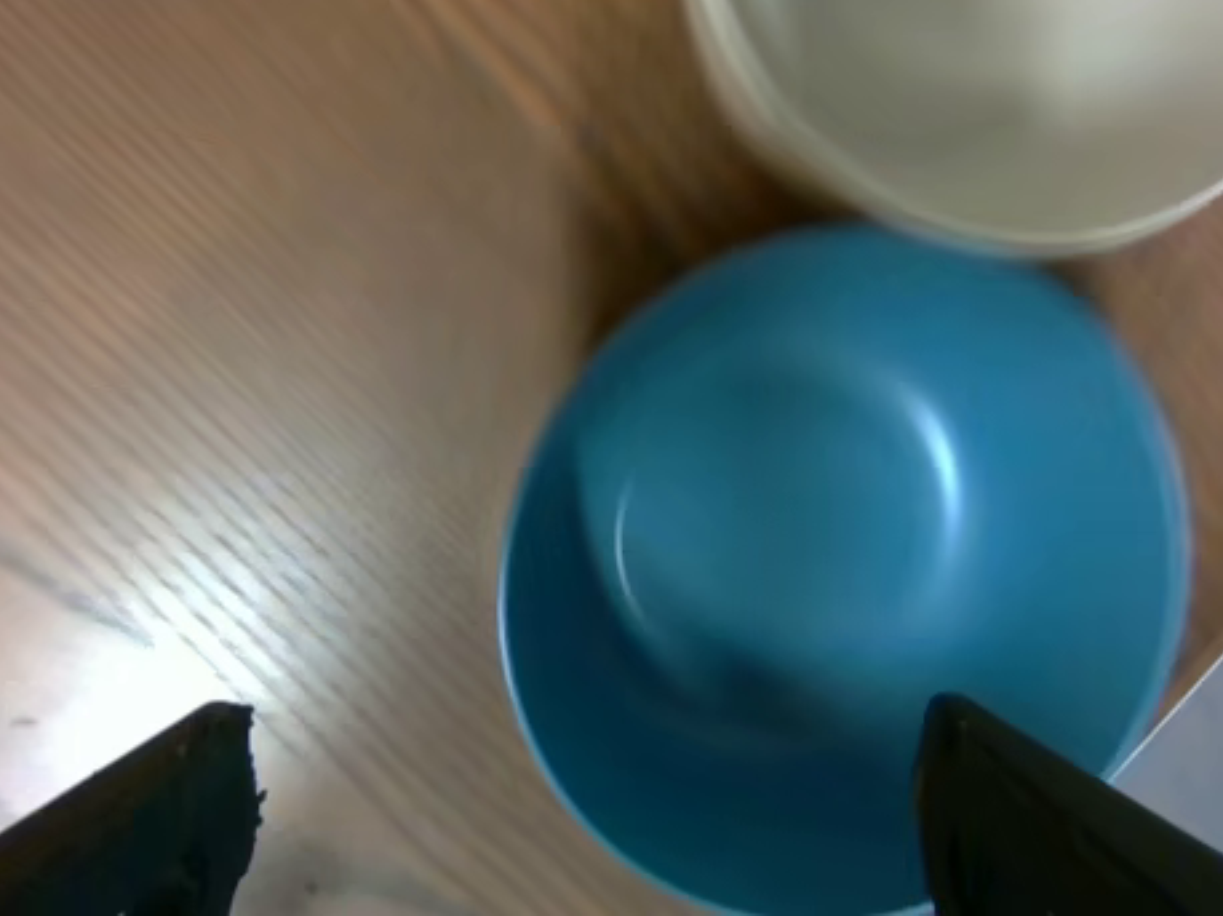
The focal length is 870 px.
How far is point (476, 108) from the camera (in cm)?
23.8
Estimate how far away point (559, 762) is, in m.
0.198
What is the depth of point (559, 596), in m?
0.234
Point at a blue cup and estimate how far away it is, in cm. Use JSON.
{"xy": [847, 511], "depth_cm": 26.2}
